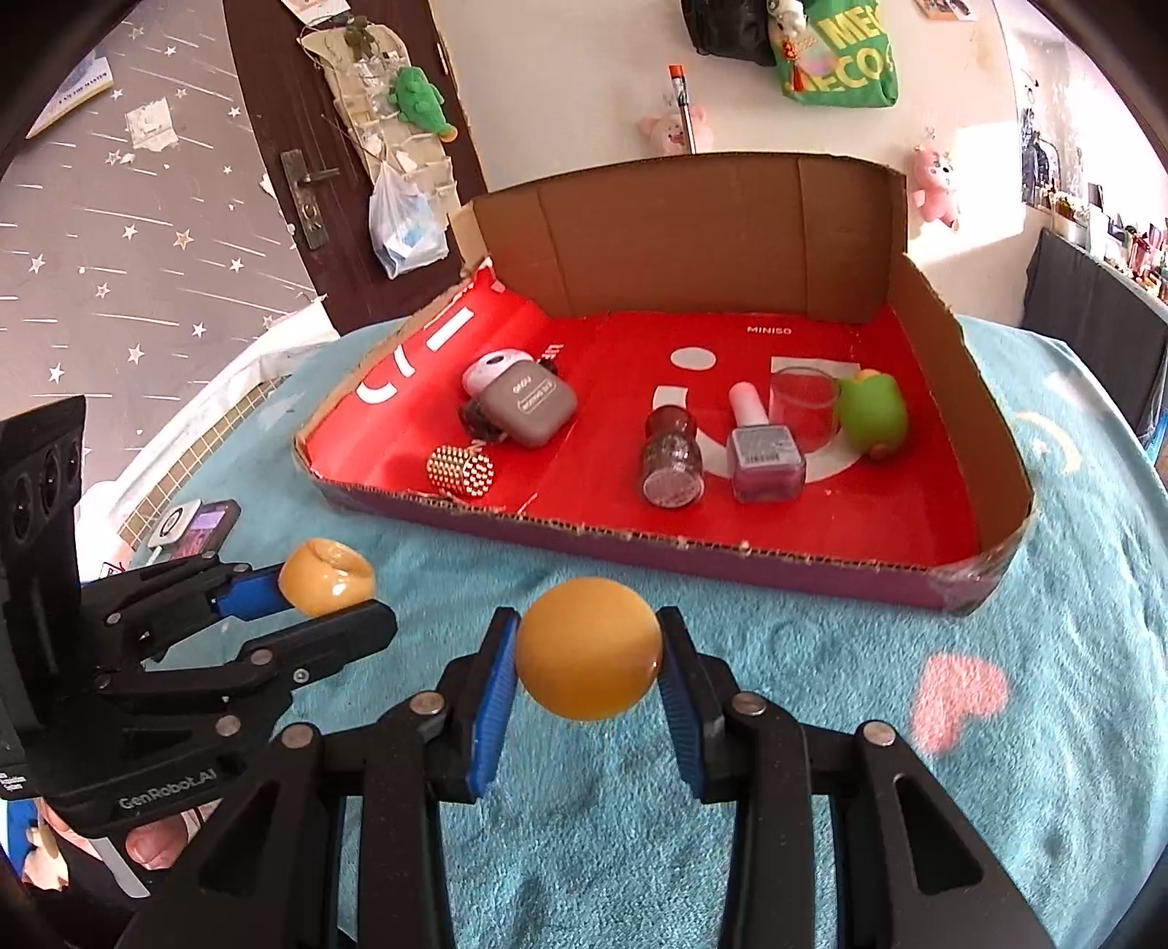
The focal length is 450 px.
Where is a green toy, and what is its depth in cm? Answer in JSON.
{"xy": [873, 413], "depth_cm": 18.5}
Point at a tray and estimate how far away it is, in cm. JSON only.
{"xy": [731, 570], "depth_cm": 16.1}
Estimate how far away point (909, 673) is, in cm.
13.0
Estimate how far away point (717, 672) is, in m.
0.089
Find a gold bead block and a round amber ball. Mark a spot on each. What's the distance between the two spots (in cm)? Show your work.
Gold bead block: at (462, 471), depth ≈ 23.0 cm
Round amber ball: at (590, 654), depth ≈ 10.2 cm
Gap across the image ≈ 8.5 cm
Depth gap = 23.0 - 10.2 = 12.8 cm
Total distance = sqrt(gap across the image^2 + depth gap^2) = sqrt(8.5^2 + 12.8^2) = 15.4 cm
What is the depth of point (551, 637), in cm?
10.6
